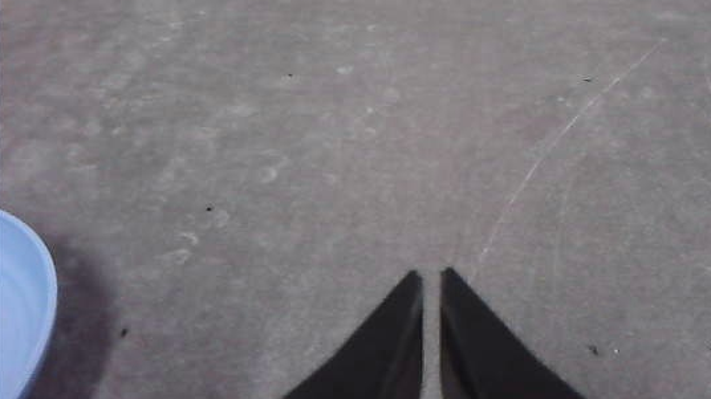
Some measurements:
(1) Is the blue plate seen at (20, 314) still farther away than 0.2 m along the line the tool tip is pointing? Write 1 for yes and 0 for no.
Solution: 0
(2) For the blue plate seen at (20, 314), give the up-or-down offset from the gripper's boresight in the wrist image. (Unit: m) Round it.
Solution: 0.08 down
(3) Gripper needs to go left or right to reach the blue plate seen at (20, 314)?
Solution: left
